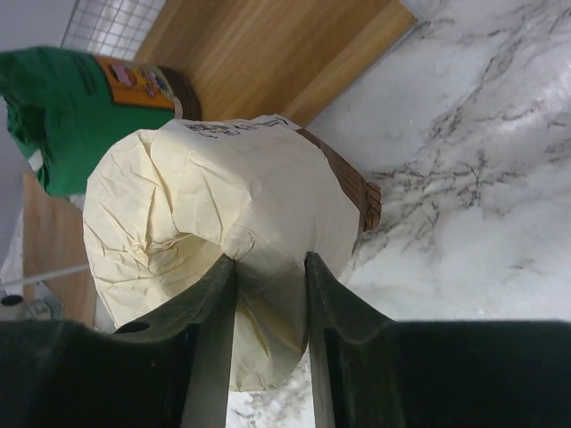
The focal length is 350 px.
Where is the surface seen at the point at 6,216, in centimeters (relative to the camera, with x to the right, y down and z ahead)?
(-52.3, 0.1, 64.4)

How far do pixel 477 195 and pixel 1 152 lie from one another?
2.090 feet

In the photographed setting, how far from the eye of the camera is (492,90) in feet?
0.689

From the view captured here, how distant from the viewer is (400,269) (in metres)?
0.260

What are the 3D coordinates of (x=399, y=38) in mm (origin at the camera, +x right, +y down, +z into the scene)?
(73, -116, 227)

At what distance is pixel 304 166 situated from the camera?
0.161 metres

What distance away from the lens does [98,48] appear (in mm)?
411

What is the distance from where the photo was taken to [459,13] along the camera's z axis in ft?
0.697

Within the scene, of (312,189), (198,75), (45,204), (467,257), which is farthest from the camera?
(45,204)

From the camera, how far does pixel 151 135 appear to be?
0.130m

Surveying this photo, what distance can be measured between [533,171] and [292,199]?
15.8 centimetres

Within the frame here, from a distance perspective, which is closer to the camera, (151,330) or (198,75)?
(151,330)

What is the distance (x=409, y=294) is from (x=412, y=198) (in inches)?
2.84

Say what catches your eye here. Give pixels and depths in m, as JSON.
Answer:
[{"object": "shelf board", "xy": [267, 54], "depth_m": 0.279}, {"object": "green roll", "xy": [80, 107], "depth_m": 0.245}]

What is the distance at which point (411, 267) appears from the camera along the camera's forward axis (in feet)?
0.837

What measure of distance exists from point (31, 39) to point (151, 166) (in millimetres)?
401

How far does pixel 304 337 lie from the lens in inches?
5.48

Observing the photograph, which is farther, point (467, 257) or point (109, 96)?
point (109, 96)
